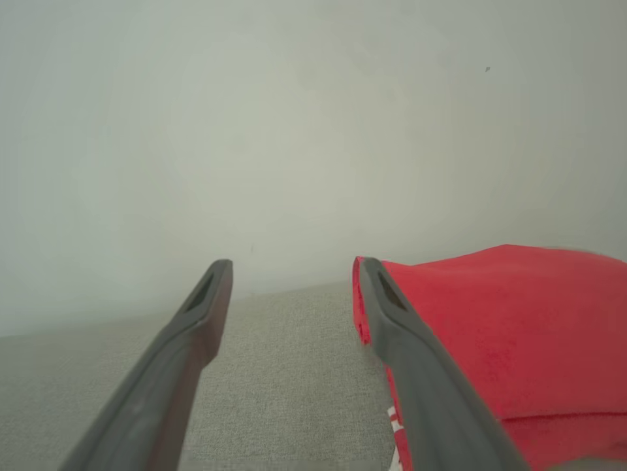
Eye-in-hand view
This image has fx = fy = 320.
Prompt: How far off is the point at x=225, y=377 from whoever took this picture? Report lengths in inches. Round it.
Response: around 9 inches

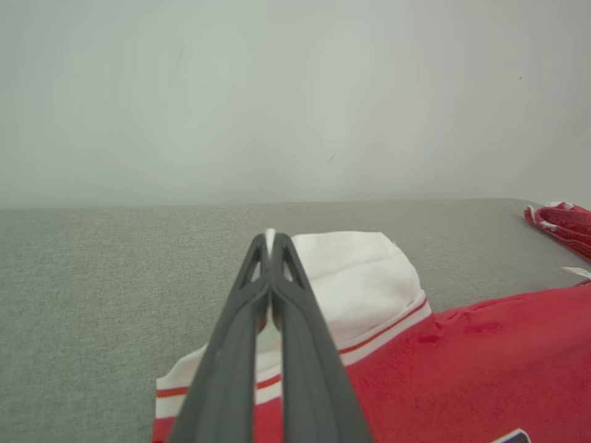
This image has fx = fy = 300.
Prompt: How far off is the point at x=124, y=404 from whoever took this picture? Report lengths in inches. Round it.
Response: around 5 inches

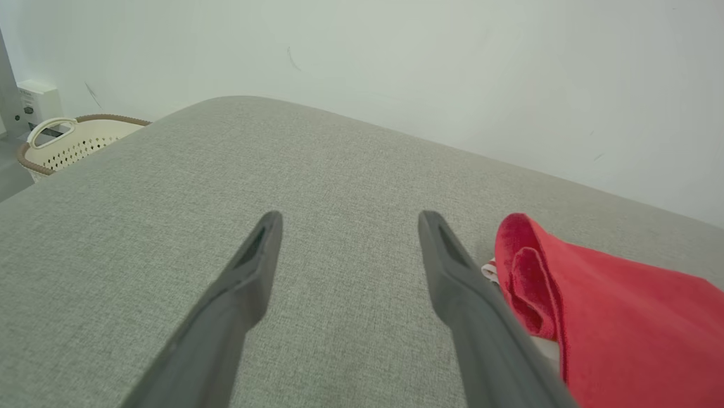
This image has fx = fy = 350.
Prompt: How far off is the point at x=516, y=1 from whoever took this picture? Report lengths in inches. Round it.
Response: around 19 inches

